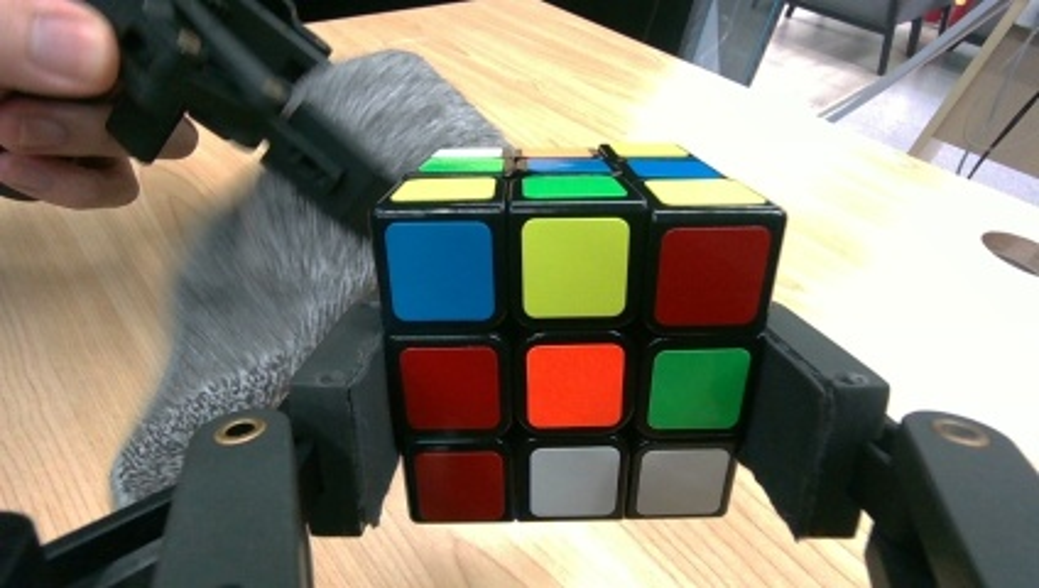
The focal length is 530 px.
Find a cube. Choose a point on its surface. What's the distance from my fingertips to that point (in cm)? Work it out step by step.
Where the fingertips would meet: at (560, 324), depth ≈ 11.2 cm
Cube: at (577, 331), depth ≈ 8.0 cm
Ahead = object depth − fingertip depth = 8.0 − 11.2 = -3.2 cm
Right of the fingertips ≈ 0.0 cm
Down from the fingertips ≈ -0.1 cm
Distance = √(ahead² + right² + down²) = √((-3.2)² + 0.0² + (-0.1)²) = 3.2 cm
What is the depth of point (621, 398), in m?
0.08
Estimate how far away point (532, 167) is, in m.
0.10
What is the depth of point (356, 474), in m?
0.07
